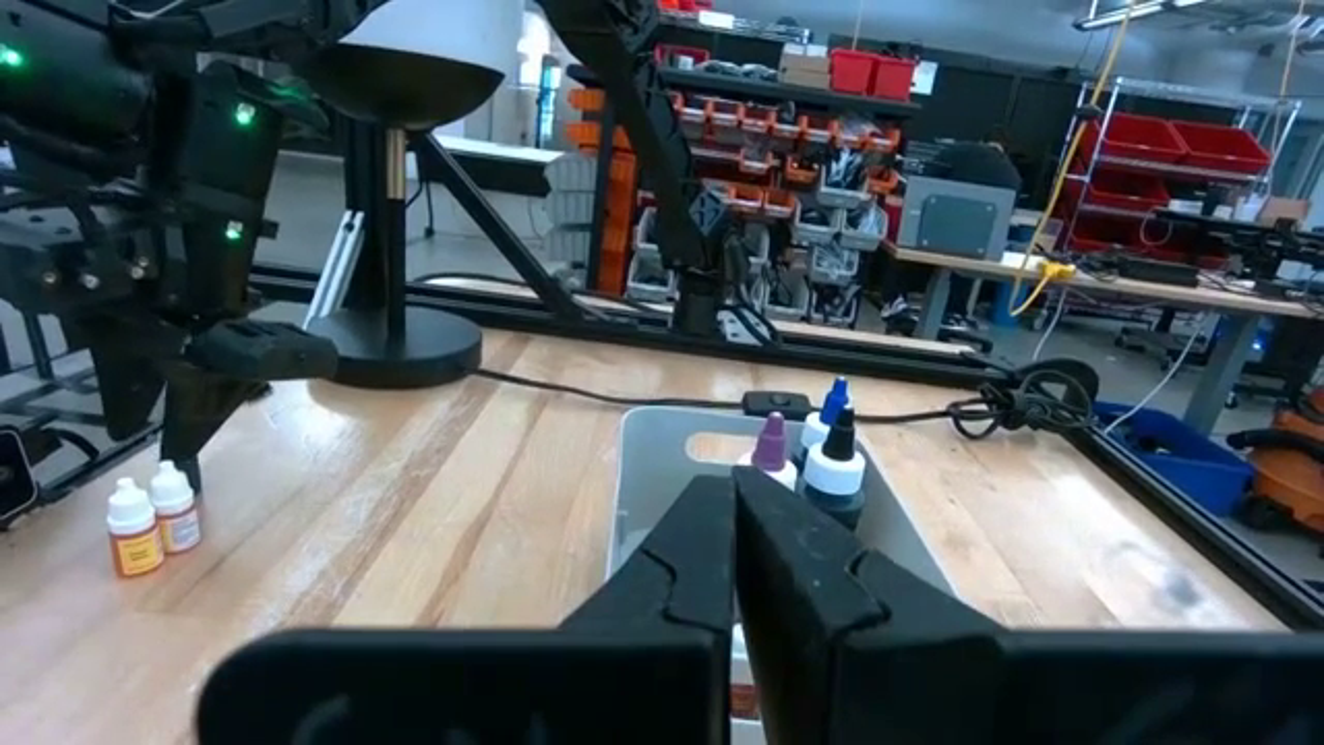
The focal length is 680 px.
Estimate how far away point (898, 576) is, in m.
0.07
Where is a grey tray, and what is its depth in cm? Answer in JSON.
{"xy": [658, 427], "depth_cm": 39.0}
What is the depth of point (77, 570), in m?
0.32
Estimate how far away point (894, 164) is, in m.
2.17
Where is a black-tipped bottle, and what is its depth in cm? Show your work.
Pixel: (834, 464)
Endpoints: (805, 466), (863, 466)
Size in pixels = 863 − 805 = 58 px
Actual size ≈ 2.7 cm
Depth = focal length × actual size / size in pixels = 680 × 2.7 / 58 = 31.7 cm
